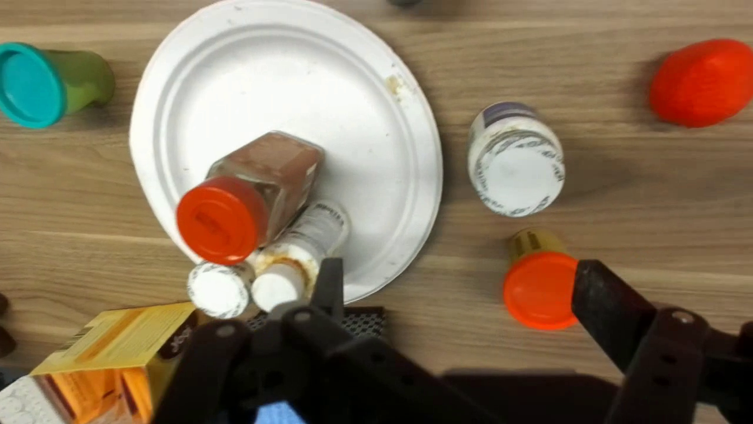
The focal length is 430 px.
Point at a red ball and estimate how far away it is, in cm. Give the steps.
Pixel: (703, 83)
Endpoints: (700, 42), (700, 127)
Apparent size = 127 - 42 = 85 px
Physical size ≈ 4.2 cm
Depth = focal length * physical size / apparent size = 430 * 4.2 / 85 = 21.2 cm
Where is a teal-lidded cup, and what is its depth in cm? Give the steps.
Pixel: (59, 85)
Endpoints: (58, 50), (58, 122)
Apparent size = 122 - 50 = 72 px
Physical size ≈ 4.4 cm
Depth = focal length * physical size / apparent size = 430 * 4.4 / 72 = 26.3 cm
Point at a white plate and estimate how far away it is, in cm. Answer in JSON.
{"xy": [377, 158], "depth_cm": 29.7}
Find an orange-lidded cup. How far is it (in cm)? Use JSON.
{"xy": [540, 288], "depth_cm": 25.4}
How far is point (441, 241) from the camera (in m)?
0.314
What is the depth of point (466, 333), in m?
0.341
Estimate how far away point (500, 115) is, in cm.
22.8
